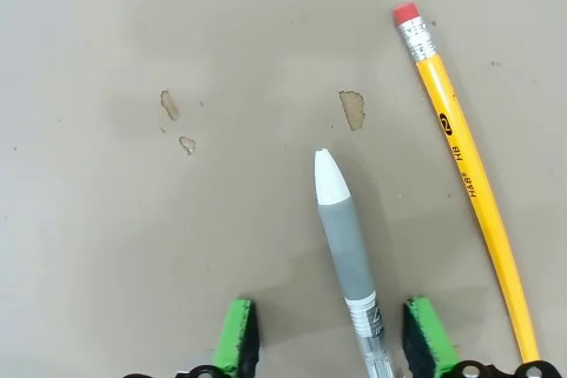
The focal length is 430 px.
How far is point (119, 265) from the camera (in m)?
0.149
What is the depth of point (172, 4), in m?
0.118
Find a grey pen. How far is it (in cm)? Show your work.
Location: (337, 213)
Edge pixels: (345, 301), (375, 293)
Size in pixels = √((375 − 345)² + (301 − 293)²) = 31 px
Physical size ≈ 1.0 cm
Distance = focal length × physical size / size in pixels = 430 × 1.0 / 31 = 13.9 cm
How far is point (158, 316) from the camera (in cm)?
15.5
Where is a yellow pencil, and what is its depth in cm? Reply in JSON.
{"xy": [416, 34], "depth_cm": 11.4}
